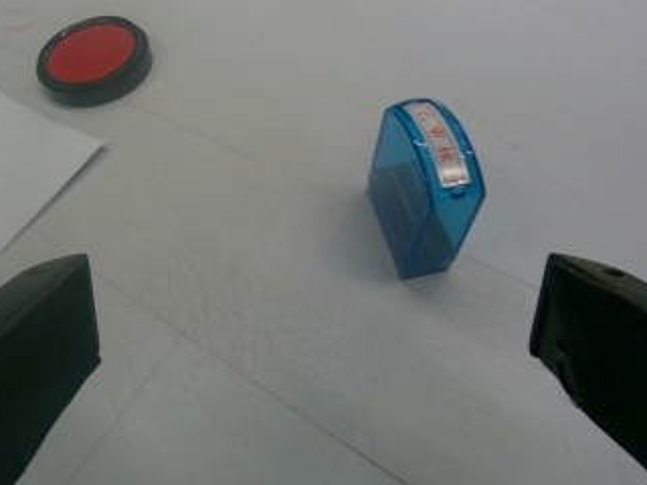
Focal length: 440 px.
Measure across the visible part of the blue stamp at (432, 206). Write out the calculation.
True span ≈ 6.6 cm
Opposite edges: (399, 104), (452, 264)
Apparent span = √((452 − 399)² + (264 − 104)²) = 169 px
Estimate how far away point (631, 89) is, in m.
0.23
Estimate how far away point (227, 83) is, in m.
0.26
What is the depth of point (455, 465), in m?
0.15
